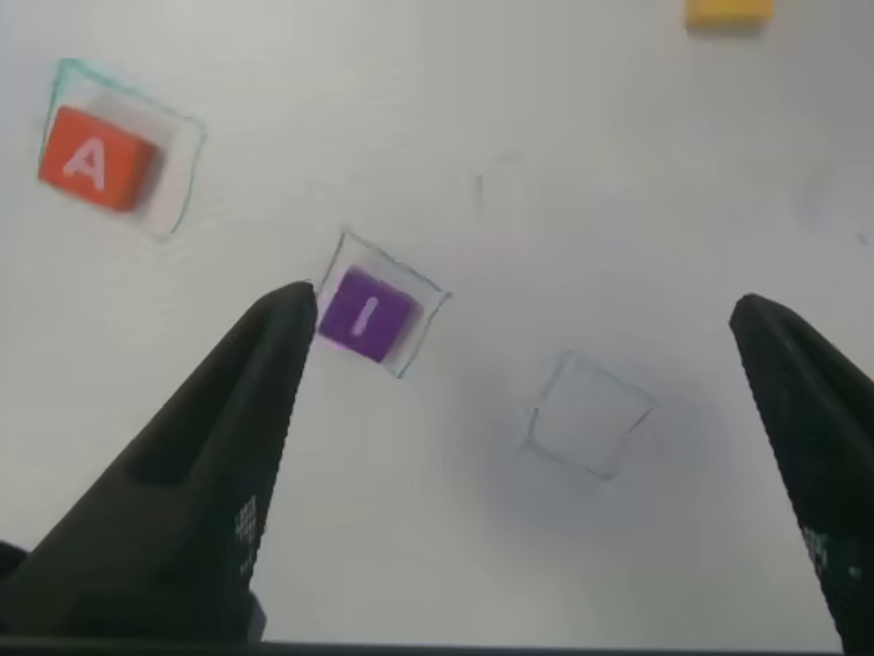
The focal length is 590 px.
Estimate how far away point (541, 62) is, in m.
0.240
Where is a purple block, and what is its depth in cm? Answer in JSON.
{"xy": [370, 308], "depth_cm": 24.4}
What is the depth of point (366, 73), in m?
0.235
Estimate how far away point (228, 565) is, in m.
0.085
